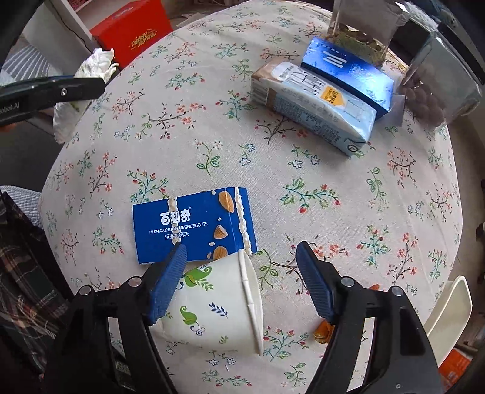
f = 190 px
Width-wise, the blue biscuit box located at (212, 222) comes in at 5.3 centimetres.
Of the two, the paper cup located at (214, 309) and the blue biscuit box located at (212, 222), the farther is the blue biscuit box.
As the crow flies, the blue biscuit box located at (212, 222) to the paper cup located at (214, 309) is 6.9 centimetres.
